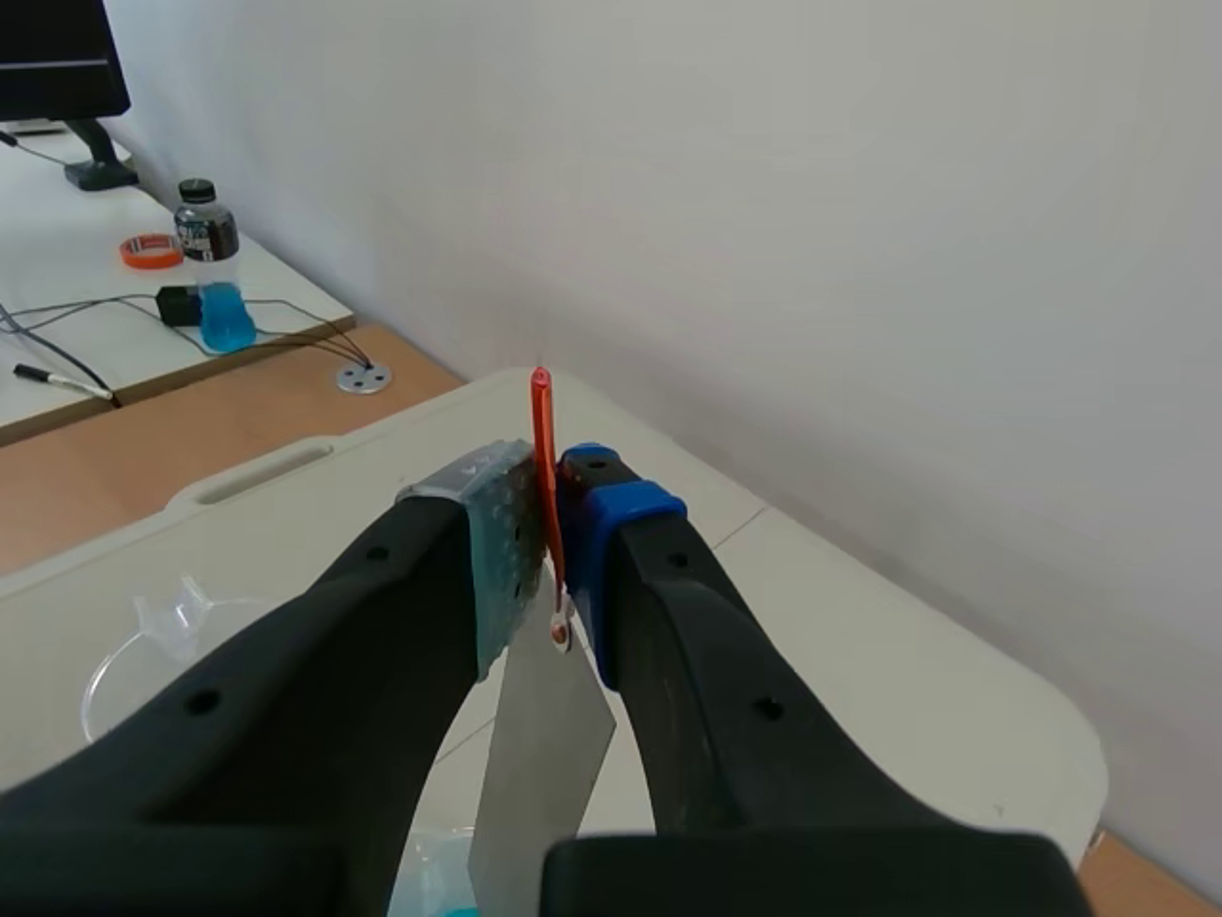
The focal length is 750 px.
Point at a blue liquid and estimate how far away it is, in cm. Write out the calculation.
Position in the image: (226, 325)
Edge pixels: (212, 283), (234, 350)
Apparent span = √((234 − 212)² + (350 − 283)²) = 71 px
Real span ≈ 9.2 cm
Depth = focal length × real span / apparent span = 750 × 9.2 / 71 = 97.2 cm
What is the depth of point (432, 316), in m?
1.030
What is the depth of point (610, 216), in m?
0.749
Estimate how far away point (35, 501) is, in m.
0.778
